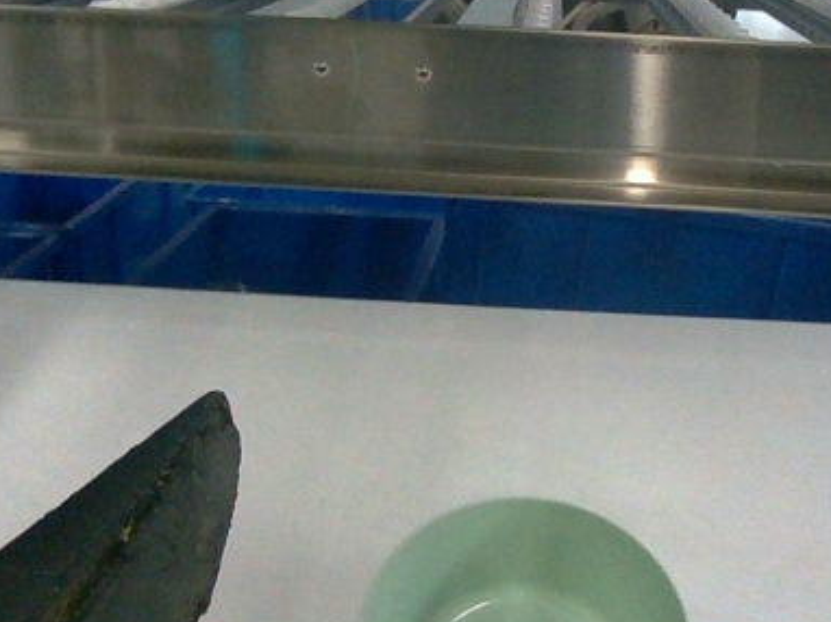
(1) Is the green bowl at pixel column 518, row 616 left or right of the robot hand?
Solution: left
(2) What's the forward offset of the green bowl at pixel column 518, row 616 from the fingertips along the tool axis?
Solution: approximately 0.157 m
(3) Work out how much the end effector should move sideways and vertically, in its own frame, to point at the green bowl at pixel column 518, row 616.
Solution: left 0.012 m and down 0.253 m
